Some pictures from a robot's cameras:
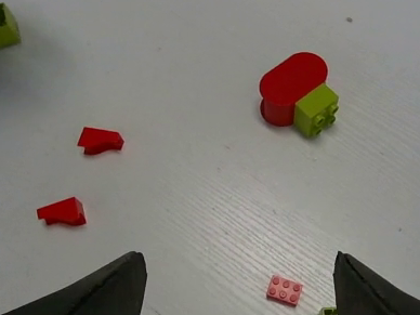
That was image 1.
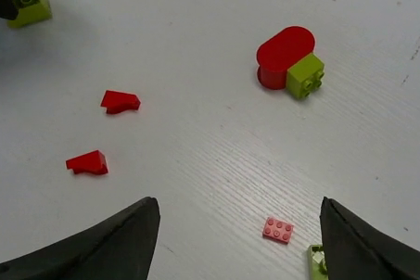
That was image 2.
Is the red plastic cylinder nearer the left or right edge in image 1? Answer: right
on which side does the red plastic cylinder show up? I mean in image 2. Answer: right
